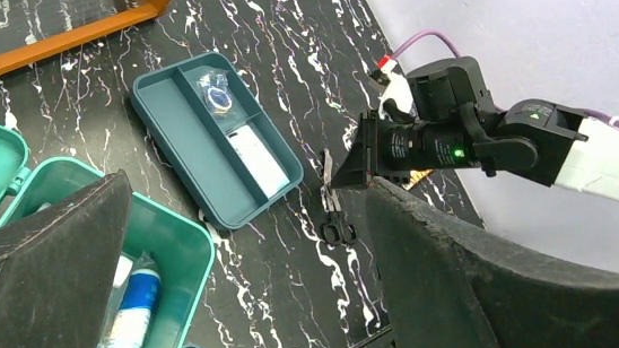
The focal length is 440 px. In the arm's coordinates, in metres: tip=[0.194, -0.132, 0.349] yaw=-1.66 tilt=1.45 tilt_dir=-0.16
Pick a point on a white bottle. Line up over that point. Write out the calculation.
White bottle: at (129, 329)
Going straight down, the gripper lands at: (56, 317)
Gap right in the picture ≈ 0.052 m
Gap up in the picture ≈ -0.011 m
Picture right, in the arm's axes = (cos(yaw), sin(yaw)) = (cos(-1.66), sin(-1.66)) = (-0.089, -0.996)
Picture up, in the arm's axes = (-sin(yaw), cos(yaw)) = (0.996, -0.089)
Move = gap right × picture right + gap up × picture up = 0.052 × (-0.089, -0.996) + (-0.011) × (0.996, -0.089) = (-0.016, -0.051) m
Goal = tip + move = (0.194, -0.132) + (-0.016, -0.051) = (0.178, -0.183) m
Distance to move = √((-0.016)² + (-0.051)²) = 0.053 m
Lined up before moving (within 0.02 m)? 0.053 ≥ 0.02, so no
